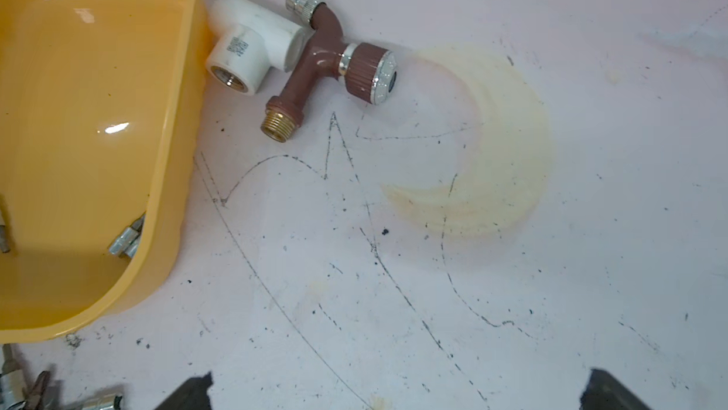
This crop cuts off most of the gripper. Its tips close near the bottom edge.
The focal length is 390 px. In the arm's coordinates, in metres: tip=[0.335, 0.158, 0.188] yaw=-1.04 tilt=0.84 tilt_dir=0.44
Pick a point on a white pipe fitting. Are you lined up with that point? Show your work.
White pipe fitting: pixel (259, 41)
Going straight down, the gripper lands at: (365, 356)
Error right in the image: about -0.083 m
Error up in the image: about 0.189 m
Image right, in the arm's axes = (cos(yaw), sin(yaw)) = (cos(-1.04), sin(-1.04)) = (0.506, -0.862)
Image up, in the arm's axes = (-sin(yaw), cos(yaw)) = (0.862, 0.506)
Move = error right * image right + error up * image up = -0.083 * (0.506, -0.862) + 0.189 * (0.862, 0.506) = (0.121, 0.167) m
Target = tip + move = (0.335, 0.158) + (0.121, 0.167) = (0.456, 0.325) m
Distance to move = sqrt(0.121^2 + 0.167^2) = 0.206 m
Lined up (within 0.02 m)? 0.206 >= 0.02, so no
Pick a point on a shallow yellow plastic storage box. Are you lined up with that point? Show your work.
Shallow yellow plastic storage box: pixel (29, 91)
Going straight down, the gripper lands at: (365, 356)
Error right in the image: about -0.247 m
Error up in the image: about 0.159 m
Image right, in the arm's axes = (cos(yaw), sin(yaw)) = (cos(-1.04), sin(-1.04)) = (0.506, -0.862)
Image up, in the arm's axes = (-sin(yaw), cos(yaw)) = (0.862, 0.506)
Move = error right * image right + error up * image up = -0.247 * (0.506, -0.862) + 0.159 * (0.862, 0.506) = (0.012, 0.293) m
Target = tip + move = (0.335, 0.158) + (0.012, 0.293) = (0.347, 0.451) m
Distance to move = sqrt(0.012^2 + 0.293^2) = 0.293 m
Lined up (within 0.02 m)? 0.293 >= 0.02, so no
